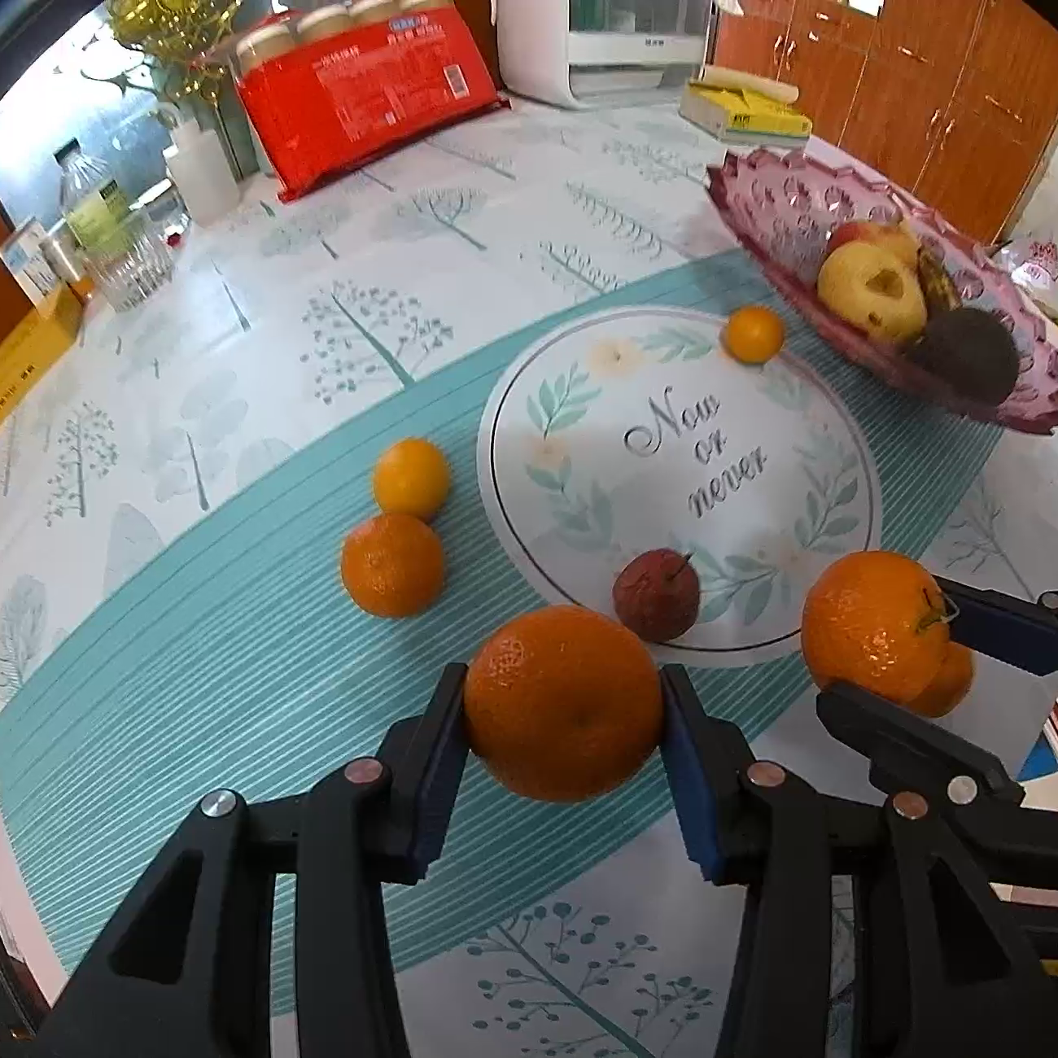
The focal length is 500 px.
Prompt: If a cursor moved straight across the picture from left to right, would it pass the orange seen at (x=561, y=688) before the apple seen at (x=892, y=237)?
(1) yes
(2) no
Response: 1

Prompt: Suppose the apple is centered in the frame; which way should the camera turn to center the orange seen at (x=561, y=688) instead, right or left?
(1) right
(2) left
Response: 2

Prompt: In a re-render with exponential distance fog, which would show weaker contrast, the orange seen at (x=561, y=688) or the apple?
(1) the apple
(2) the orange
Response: 1

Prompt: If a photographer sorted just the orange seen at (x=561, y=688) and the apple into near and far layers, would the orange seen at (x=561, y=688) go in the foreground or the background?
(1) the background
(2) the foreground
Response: 2

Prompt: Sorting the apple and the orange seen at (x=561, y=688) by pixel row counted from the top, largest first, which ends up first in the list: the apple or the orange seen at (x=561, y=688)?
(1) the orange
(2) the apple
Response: 1

